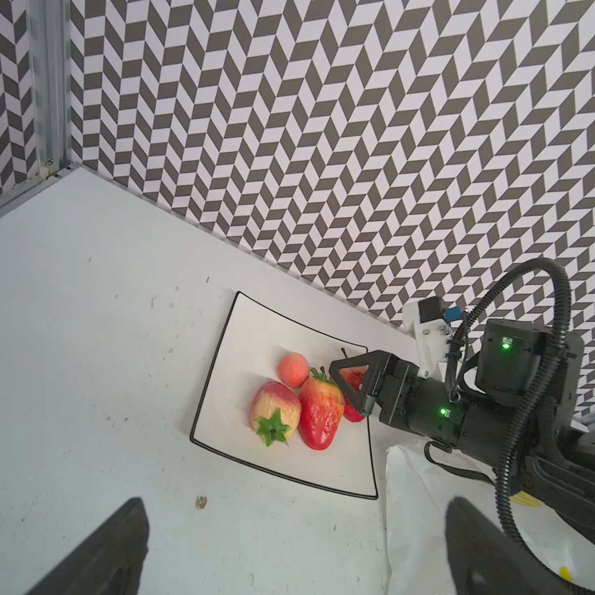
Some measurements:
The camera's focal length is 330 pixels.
Check whether the red fruit @ column 321, row 395 lies right of the TCP. Answer: yes
From the fingertips, how far forward (along the gripper axis) is the red fruit @ column 321, row 395? Answer: About 10.4 inches.
Quick one: lateral offset from the jaws to the plastic bag @ column 423, row 486? Answer: I'd say 7.2 inches to the right.
what sideways move puts the gripper in line with the strawberry @ column 274, row 410? Answer: My estimate is 0.3 inches to the left.
Would moving the gripper 4 inches in its pointing direction leave it still before the strawberry @ column 274, row 410? Answer: yes
How much more forward travel do the fingers need to be level with the plastic bag @ column 423, row 486? Answer: I'd say 9.4 inches.
